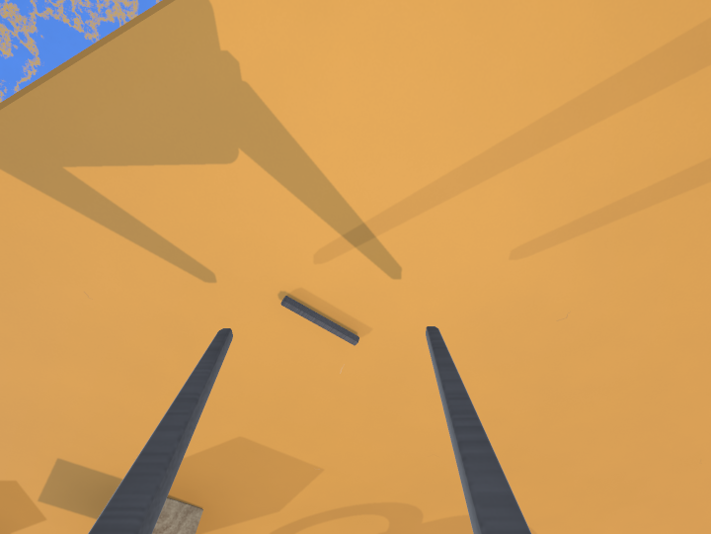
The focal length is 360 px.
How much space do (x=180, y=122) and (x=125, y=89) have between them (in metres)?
0.016

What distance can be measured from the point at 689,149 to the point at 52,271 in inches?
8.70

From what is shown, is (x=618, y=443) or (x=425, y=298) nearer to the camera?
(x=425, y=298)

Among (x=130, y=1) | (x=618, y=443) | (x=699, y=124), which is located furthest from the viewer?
(x=130, y=1)

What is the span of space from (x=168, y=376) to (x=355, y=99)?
139 mm

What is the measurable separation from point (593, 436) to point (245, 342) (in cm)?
17.8

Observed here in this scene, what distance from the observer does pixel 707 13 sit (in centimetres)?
9.5

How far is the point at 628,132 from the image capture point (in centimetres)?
11.0

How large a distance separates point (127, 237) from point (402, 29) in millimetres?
111

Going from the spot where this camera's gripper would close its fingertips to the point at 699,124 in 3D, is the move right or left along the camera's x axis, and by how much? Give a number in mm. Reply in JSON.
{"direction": "right", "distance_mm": 114}

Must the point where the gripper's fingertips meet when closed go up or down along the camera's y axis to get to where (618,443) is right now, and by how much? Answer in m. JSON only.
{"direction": "down", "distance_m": 0.069}

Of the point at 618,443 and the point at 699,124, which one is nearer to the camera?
the point at 699,124

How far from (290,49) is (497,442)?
194 mm

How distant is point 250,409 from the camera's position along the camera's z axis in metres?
0.170

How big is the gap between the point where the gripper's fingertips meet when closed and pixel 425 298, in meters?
0.041

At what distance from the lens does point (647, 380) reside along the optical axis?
0.162 m

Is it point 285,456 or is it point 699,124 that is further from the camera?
point 285,456

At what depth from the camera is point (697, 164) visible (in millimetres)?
115

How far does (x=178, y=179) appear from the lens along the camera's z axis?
0.116m

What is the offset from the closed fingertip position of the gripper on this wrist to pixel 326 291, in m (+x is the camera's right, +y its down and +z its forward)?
(-0.002, -0.013, 0.015)

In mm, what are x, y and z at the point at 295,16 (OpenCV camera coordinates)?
(-16, -66, 95)

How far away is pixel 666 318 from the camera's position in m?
0.145

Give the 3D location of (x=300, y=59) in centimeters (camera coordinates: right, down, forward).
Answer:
(-1.5, -5.8, 10.0)

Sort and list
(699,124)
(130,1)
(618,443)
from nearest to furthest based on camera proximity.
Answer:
(699,124) < (618,443) < (130,1)

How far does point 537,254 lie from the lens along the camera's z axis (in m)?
0.131

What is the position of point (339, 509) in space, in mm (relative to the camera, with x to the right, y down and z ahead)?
(-10, 144, 213)

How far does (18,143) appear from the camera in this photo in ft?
0.362
